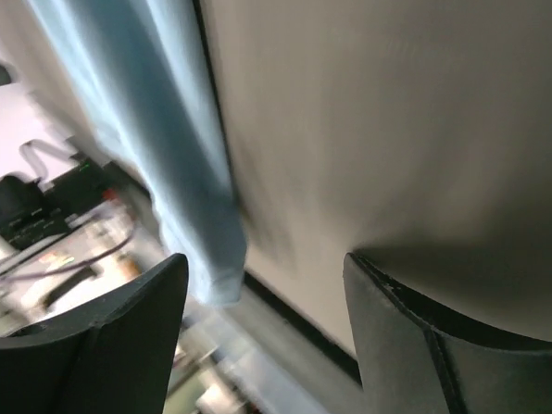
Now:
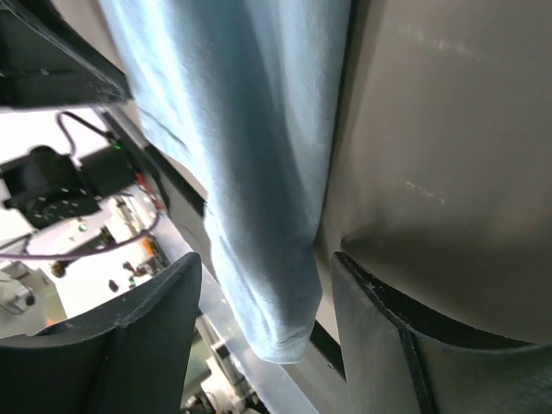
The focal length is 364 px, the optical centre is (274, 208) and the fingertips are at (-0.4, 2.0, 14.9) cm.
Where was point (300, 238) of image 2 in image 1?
[219, 197]
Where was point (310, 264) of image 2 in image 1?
[233, 216]
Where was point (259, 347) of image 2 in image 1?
[205, 293]
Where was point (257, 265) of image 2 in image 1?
[190, 227]
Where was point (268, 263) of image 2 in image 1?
[198, 222]
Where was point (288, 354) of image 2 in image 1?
[225, 295]
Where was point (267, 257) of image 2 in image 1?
[196, 218]
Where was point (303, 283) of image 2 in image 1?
[228, 232]
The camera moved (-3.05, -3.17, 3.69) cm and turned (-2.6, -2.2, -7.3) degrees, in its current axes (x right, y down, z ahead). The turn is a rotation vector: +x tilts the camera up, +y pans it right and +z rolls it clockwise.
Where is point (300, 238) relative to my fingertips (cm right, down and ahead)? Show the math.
Match in image 1: (219, 197)
Lens distortion: small
Corrected for the turn = (219, 197) rotated by (2.6, 2.2, 7.3) degrees = (236, 175)
Shift in x = 236 - 300 = -64 px
Pixels from centre = 236 - 274 = -38 px
Depth = (focal length × move right - pixels from centre × move ahead) / shift = (364 × (-3.05) - (-38) × 3.69) / (-64) = (-1110.2 - (-140.22)) / (-64) = -969.98 / (-64) = 15.2 cm
Right of the camera = (x - centre x) × depth / focal length = (300 - 274) × 15.2 / 364 = 1.1 cm
Down from the camera = (y - centre y) × depth / focal length = (238 - 208) × 15.2 / 364 = 1.3 cm
From the fingertips = (right, down, depth) - fingertips = (1.1, 1.3, 15.2) - (-0.4, 2.0, 14.9) = (1.5, -0.7, 0.3) cm
Would the fingertips close on that exact spot? maybe
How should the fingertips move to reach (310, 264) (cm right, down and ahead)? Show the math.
Match in image 1: (233, 216)
Lens distortion: small
Corrected for the turn = (233, 216) rotated by (2.6, 2.2, 7.3) degrees = (247, 195)
Shift in y = 195 - 264 = -69 px
Pixels from centre = 195 - 208 = -13 px
Depth = (focal length × move down - pixels from centre × move ahead) / shift = (364 × (-3.17) - (-13) × 3.69) / (-69) = (-1153.88 - (-47.97)) / (-69) = -1105.91 / (-69) = 16.0 cm
Right of the camera = (x - centre x) × depth / focal length = (310 - 274) × 16.0 / 364 = 1.6 cm
Down from the camera = (y - centre y) × depth / focal length = (264 - 208) × 16.0 / 364 = 2.5 cm
From the fingertips = (right, down, depth) - fingertips = (1.6, 2.5, 16.0) - (-0.4, 2.0, 14.9) = (2.0, 0.5, 1.1) cm
Would the fingertips close on that exact spot? maybe
